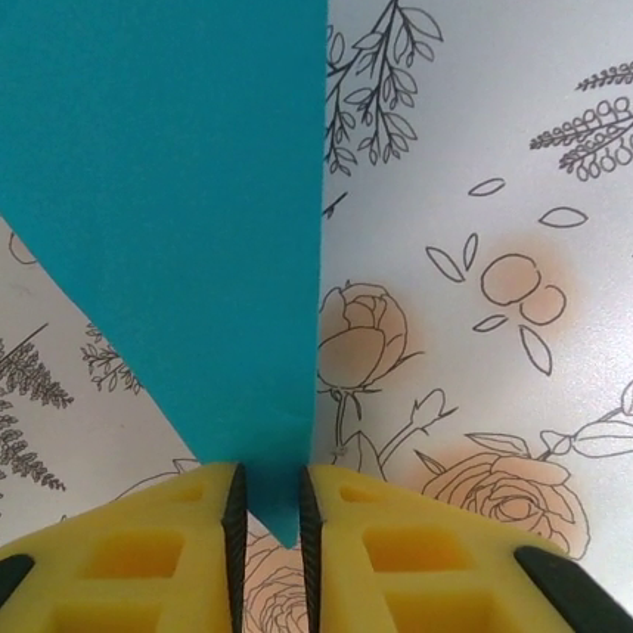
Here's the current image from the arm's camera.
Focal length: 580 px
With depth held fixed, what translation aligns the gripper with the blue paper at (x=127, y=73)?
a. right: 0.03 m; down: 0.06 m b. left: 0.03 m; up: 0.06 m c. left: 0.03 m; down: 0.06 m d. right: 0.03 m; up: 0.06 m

b. left: 0.03 m; up: 0.06 m

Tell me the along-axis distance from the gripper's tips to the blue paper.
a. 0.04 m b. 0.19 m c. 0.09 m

a. 0.04 m

